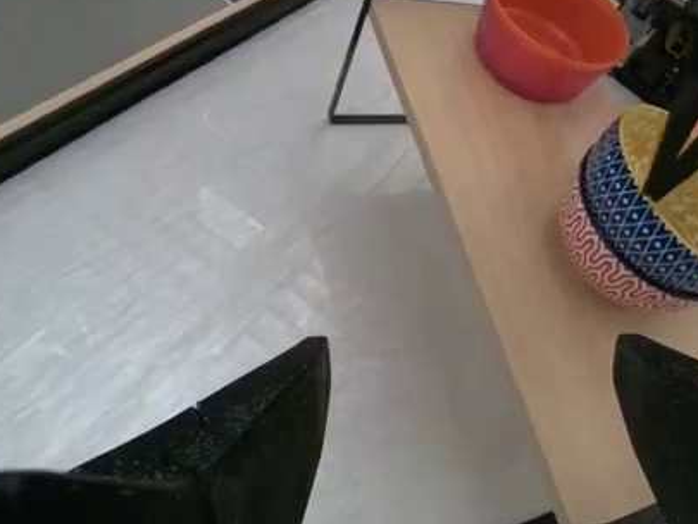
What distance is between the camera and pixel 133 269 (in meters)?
0.44

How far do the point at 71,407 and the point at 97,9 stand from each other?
146.3 cm

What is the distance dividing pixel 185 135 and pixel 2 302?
194mm

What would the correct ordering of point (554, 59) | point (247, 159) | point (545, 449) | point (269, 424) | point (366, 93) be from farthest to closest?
point (366, 93), point (247, 159), point (554, 59), point (545, 449), point (269, 424)

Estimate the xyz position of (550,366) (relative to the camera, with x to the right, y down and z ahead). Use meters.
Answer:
(0.115, 0.060, 0.306)

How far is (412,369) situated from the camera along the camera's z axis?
450 mm

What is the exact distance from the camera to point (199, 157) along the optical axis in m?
0.50

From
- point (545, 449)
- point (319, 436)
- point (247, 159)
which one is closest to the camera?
point (319, 436)

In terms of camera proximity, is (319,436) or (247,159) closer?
(319,436)

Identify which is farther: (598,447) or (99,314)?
(99,314)

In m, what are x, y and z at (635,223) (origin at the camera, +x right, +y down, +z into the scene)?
(0.153, -0.021, 0.280)

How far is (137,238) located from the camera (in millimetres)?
450

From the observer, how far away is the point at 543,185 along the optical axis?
377mm

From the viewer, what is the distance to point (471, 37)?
43.4 cm

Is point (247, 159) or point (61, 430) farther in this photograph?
point (247, 159)

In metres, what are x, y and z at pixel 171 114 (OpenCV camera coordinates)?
(-0.154, -0.130, 0.516)

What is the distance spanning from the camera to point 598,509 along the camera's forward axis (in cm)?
27.0

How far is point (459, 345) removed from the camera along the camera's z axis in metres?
0.47

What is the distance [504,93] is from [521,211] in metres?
0.11

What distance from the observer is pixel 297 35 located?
607mm

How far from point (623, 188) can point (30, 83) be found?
4.775 feet

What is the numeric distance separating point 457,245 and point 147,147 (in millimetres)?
292

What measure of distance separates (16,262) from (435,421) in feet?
1.06
